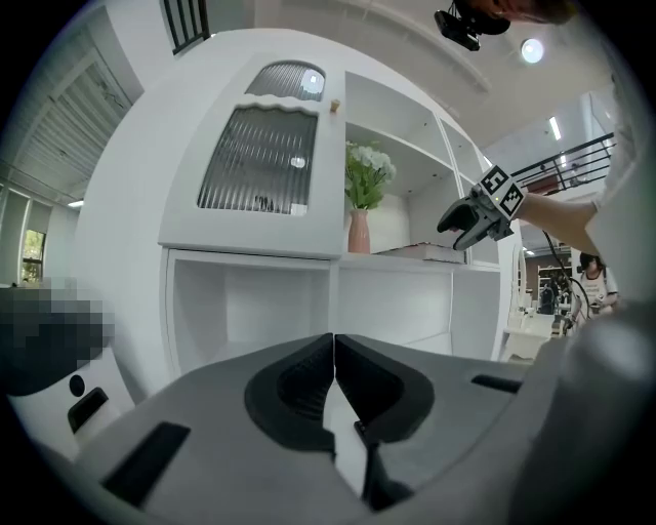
3D dist the spot at pixel <249, 291> to the spot at pixel <334, 360>:
38.9 cm
3D dist the spot at pixel <467, 286> to the spot at pixel <423, 359>:
77.7 cm
3D dist the spot at pixel <285, 312> to the spot at pixel <453, 368>:
43.8 cm
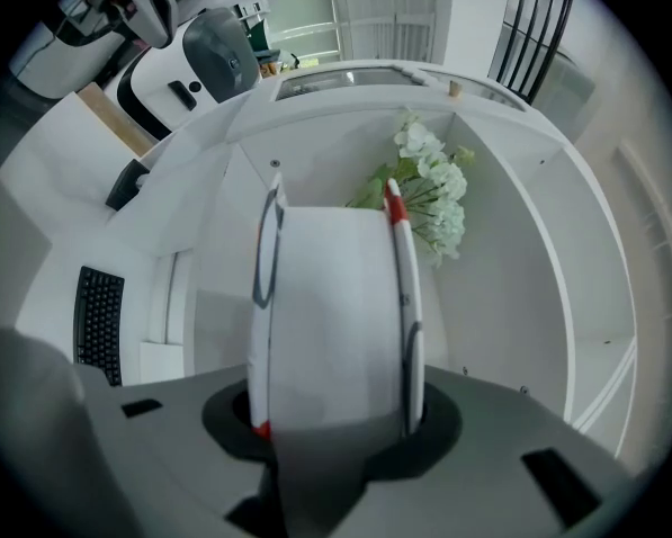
3D dist the spot at pixel <251, 259> to the spot at pixel <472, 333>:
33.6 cm
3D dist the spot at pixel <446, 258> to the spot at pixel <482, 242>:
9.0 cm
3D dist the spot at pixel <406, 157> to the spot at pixel <239, 220>:
20.4 cm
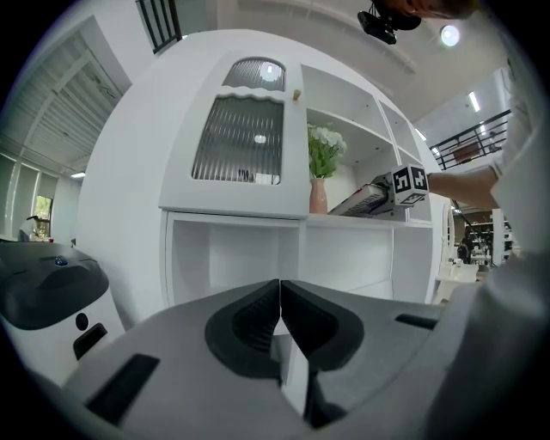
3D dist the spot at pixel <240, 242> to the spot at pixel <247, 165>:
29.2 cm
3D dist the spot at pixel <168, 234> to the spot at pixel <379, 168>:
72.0 cm
3D dist the spot at pixel <283, 206> to the spot at pixel <307, 106>:
30.6 cm
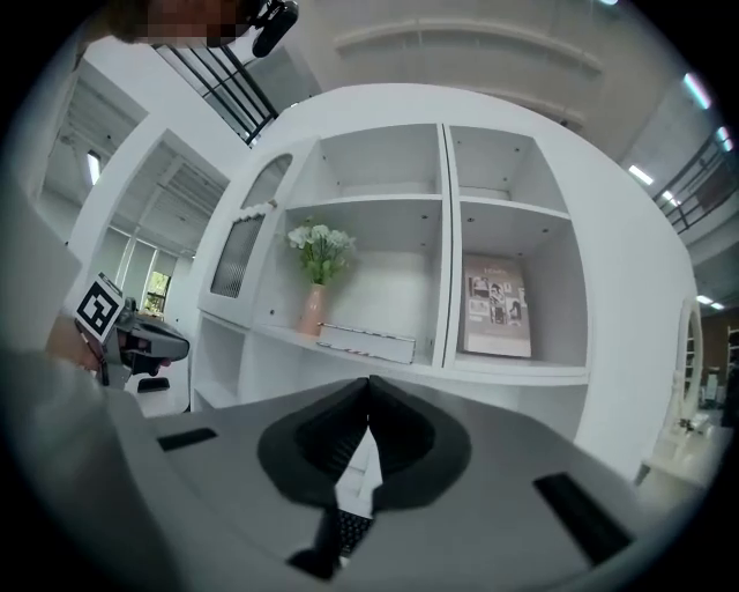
3D dist the spot at pixel <388, 239> to the spot at pixel <505, 184>:
48.5 cm
3D dist the spot at pixel <311, 213> to the spot at pixel <236, 372>:
64.4 cm
3D dist the spot at pixel <270, 343> to the spot at pixel <477, 303>:
53.5 cm
